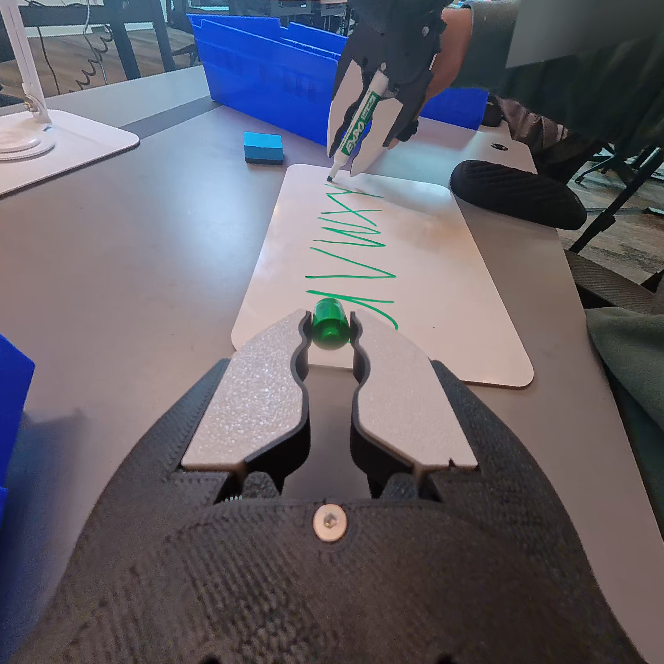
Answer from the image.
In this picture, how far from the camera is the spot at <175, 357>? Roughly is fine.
roughly 19 cm
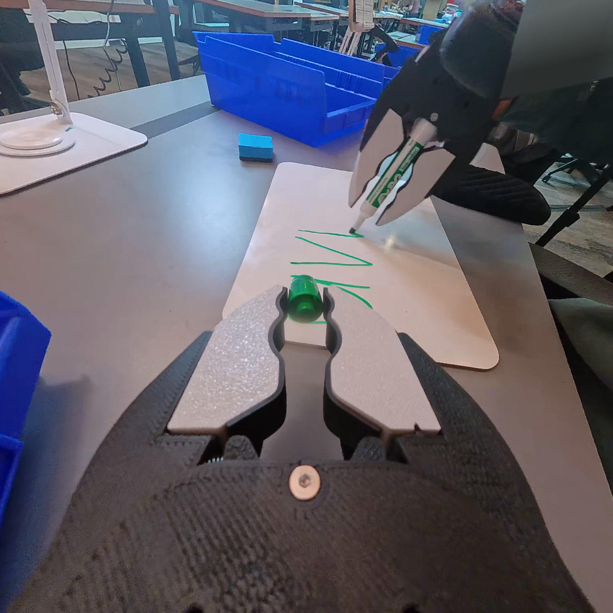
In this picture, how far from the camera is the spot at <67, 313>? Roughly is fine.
roughly 19 cm
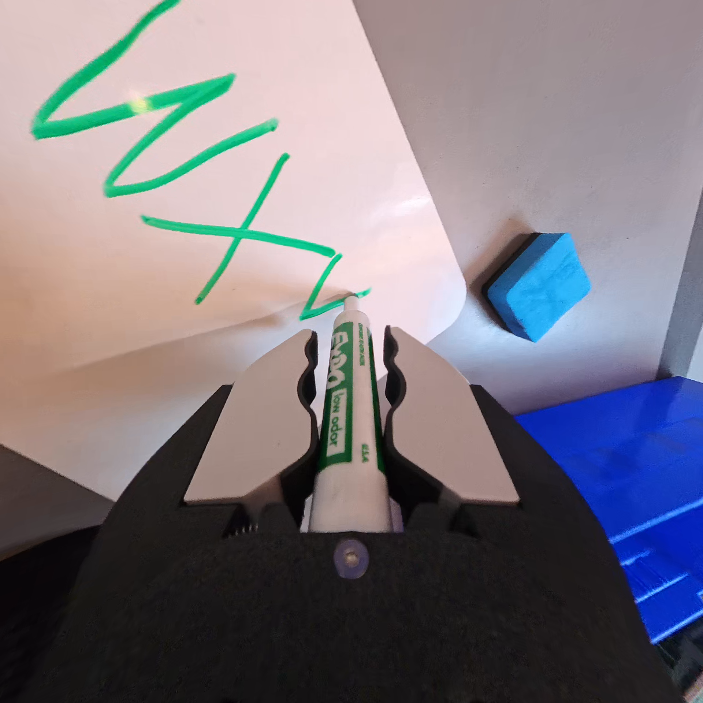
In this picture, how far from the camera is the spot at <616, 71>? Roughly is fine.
roughly 16 cm
